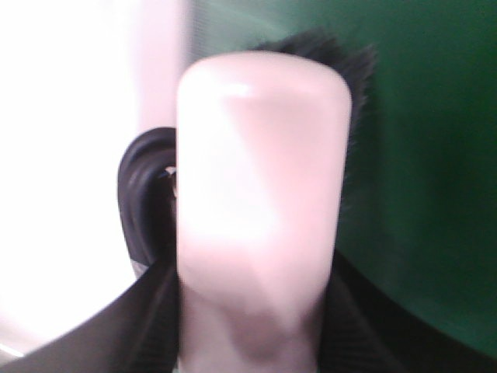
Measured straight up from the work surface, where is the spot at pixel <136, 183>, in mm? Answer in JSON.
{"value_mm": 24}

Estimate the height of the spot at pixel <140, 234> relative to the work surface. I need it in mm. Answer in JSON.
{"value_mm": 36}

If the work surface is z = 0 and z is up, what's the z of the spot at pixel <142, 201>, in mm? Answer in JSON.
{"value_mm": 32}

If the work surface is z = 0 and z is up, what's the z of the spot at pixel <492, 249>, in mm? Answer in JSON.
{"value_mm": 0}

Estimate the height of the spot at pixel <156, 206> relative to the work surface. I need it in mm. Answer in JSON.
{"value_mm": 30}

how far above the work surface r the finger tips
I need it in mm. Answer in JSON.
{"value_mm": 36}

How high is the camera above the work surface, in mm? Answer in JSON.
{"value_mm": 134}

